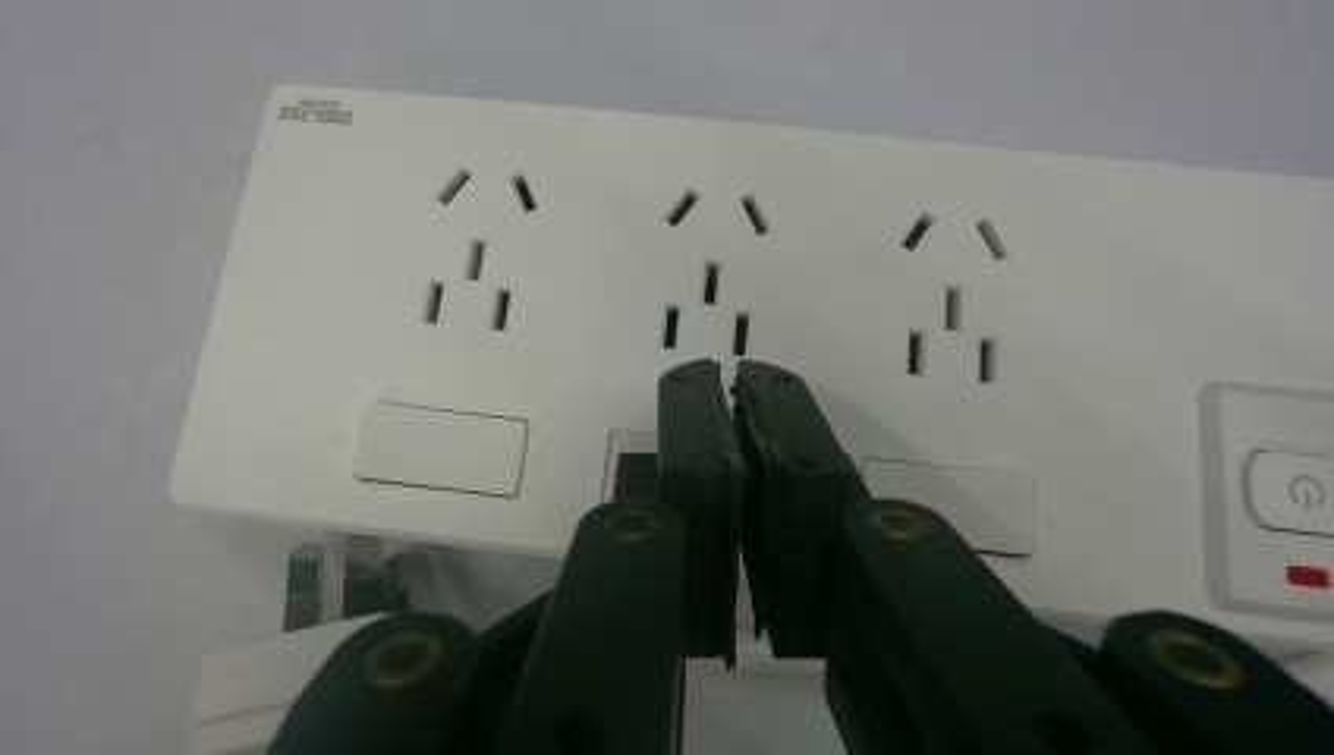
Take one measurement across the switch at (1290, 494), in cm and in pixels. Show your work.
Actual span: about 1.3 cm
Endpoints: (1287, 529), (1294, 453)
Span in the image = sqrt((1294 - 1287)^2 + (529 - 453)^2) = 76 px
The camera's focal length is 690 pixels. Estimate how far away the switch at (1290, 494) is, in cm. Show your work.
Distance = focal length * actual span / span in the image = 690 * 1.3 / 76 = 11.8 cm
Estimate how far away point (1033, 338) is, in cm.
12.2
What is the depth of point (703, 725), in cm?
13.3
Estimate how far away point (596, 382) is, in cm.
12.3
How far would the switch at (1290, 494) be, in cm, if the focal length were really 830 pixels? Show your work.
Distance = focal length * actual span / span in the image = 830 * 1.3 / 76 = 14.2 cm
